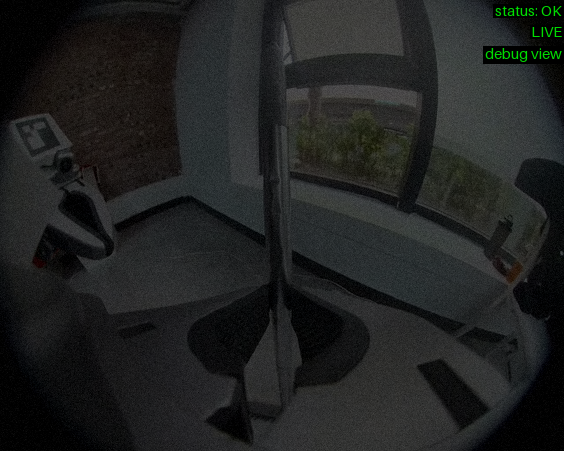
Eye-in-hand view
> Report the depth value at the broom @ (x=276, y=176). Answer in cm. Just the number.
9.3
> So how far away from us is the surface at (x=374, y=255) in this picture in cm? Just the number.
43.5
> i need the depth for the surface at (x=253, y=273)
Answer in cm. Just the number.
66.6
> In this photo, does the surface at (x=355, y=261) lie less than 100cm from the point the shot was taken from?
yes
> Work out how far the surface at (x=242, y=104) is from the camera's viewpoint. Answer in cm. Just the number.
61.4
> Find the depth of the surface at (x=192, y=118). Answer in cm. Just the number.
81.3
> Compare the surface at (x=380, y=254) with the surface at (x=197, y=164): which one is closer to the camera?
surface at (x=380, y=254)
